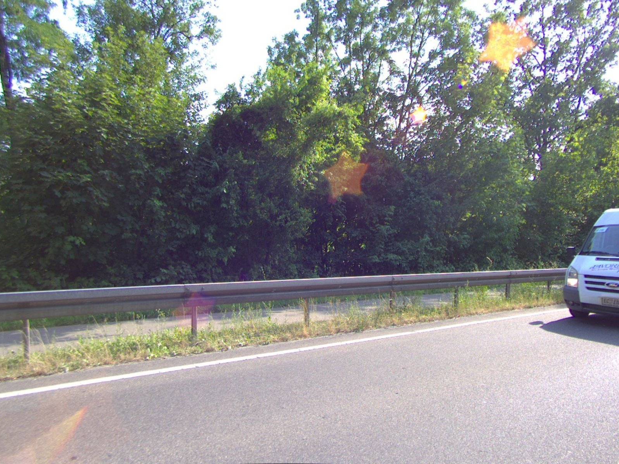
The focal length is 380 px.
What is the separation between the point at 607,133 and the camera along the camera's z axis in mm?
19091

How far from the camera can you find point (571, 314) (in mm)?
7952

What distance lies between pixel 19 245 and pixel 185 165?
4.09 meters

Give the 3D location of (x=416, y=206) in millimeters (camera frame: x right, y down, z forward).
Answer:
(3713, -852, 13617)

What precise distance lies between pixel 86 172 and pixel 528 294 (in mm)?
10754

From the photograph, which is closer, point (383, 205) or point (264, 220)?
point (264, 220)

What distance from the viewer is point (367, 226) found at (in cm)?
1457

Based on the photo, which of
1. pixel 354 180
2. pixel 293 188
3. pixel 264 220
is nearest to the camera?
pixel 264 220

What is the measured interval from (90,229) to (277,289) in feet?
14.9

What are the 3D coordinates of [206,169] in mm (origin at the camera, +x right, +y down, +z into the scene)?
(-2392, -1397, 8738)

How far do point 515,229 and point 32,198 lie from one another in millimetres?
17941

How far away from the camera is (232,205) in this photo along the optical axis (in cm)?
922

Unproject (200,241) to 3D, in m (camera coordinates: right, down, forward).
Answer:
(-2.83, 0.25, 9.74)

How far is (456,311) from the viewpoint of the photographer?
25.7 feet

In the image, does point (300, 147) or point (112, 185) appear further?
point (300, 147)

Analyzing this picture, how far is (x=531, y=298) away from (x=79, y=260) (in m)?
11.0

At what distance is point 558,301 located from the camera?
31.4ft

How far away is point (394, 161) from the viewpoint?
543 inches

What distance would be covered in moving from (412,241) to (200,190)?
25.4ft

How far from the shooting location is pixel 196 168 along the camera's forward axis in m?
8.68

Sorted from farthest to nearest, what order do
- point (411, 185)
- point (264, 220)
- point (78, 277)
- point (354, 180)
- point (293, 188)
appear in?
point (354, 180), point (411, 185), point (293, 188), point (264, 220), point (78, 277)

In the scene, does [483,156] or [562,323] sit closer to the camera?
[562,323]

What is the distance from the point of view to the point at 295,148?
10108 mm
